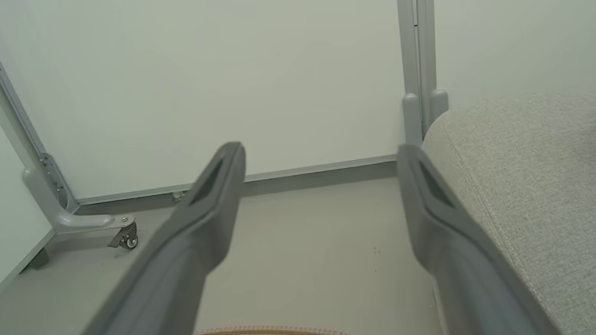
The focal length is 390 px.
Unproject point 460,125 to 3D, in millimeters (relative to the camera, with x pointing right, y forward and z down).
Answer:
(222, 514, -57)

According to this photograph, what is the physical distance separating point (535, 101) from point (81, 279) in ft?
3.303

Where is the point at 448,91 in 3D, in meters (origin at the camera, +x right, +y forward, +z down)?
(0.355, 0.878, -0.177)

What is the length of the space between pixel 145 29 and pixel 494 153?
769 mm

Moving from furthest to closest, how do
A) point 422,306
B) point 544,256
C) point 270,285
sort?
point 270,285
point 422,306
point 544,256

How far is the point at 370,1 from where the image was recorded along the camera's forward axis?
0.788 m

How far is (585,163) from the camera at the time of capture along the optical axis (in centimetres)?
35.7

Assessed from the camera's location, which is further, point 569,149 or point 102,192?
point 102,192

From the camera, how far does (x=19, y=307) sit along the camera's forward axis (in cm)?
90.9

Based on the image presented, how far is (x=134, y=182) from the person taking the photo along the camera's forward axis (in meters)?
1.071

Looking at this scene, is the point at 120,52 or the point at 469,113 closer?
the point at 469,113

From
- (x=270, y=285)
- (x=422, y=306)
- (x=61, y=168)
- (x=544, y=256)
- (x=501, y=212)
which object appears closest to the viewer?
(x=544, y=256)

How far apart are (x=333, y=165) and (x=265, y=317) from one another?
1.352ft

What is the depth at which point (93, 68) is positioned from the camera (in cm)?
90.3

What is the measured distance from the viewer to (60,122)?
98.3 cm

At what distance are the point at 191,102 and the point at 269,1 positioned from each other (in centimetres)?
31.5

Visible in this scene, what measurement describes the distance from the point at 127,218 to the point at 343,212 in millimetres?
538

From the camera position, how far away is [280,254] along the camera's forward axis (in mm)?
872

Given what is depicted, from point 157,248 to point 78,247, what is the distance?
113.2 centimetres

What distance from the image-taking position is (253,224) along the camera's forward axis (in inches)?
38.77

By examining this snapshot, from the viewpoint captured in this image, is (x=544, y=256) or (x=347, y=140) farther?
(x=347, y=140)

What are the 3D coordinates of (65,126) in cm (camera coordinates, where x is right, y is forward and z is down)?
(-60.4, 98.9, -10.7)

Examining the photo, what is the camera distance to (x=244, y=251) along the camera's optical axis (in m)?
0.906
